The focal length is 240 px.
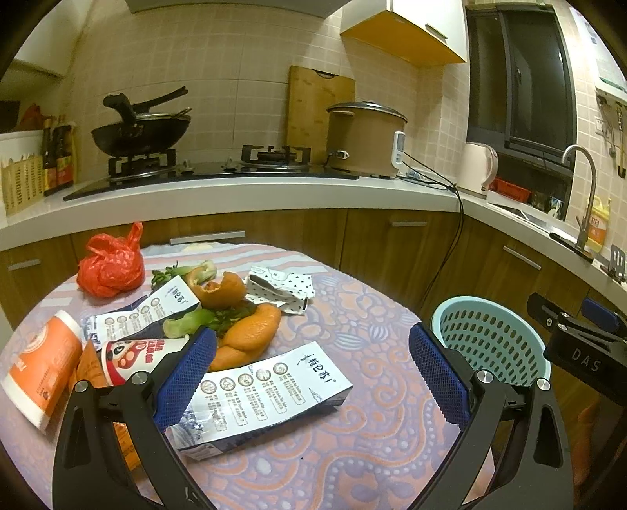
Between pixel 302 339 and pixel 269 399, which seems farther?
pixel 302 339

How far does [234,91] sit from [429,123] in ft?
3.193

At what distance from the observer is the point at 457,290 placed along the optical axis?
0.724 m

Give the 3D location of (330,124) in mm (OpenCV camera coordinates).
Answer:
(57, -442, 703)

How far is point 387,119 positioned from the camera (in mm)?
612

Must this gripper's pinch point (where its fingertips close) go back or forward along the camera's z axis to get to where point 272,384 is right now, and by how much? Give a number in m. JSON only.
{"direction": "forward", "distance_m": 0.024}

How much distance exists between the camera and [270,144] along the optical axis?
90.1 cm

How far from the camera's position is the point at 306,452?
0.133 metres

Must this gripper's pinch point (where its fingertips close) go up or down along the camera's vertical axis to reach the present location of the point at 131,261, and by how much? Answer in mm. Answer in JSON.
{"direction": "up", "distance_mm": 32}

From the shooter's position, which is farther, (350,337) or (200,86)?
(200,86)

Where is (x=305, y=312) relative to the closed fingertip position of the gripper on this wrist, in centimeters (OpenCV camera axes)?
(-0.9, 2.6, 14.3)

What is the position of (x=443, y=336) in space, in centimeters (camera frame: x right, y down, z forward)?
(27.4, 16.1, 43.8)

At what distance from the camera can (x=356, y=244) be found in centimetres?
56.9

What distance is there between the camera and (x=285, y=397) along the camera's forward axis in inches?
5.70

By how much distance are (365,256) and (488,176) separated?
2.337 feet

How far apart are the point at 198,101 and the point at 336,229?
2.456 ft

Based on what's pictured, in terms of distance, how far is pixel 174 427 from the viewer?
4.02 inches

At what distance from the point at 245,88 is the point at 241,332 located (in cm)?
94.3

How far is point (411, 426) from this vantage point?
0.498 feet

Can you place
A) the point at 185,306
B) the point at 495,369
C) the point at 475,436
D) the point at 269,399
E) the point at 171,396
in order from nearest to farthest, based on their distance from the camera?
the point at 475,436 → the point at 171,396 → the point at 269,399 → the point at 185,306 → the point at 495,369

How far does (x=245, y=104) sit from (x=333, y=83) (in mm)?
399

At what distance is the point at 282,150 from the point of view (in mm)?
929

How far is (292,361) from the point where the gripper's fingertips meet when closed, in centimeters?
6.3

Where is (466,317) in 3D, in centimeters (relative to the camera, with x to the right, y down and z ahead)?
(32.7, 12.5, 43.1)

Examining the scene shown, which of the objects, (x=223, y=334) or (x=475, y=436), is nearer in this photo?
(x=475, y=436)

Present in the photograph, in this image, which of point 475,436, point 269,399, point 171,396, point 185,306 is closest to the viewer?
point 475,436

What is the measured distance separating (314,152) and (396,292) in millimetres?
542
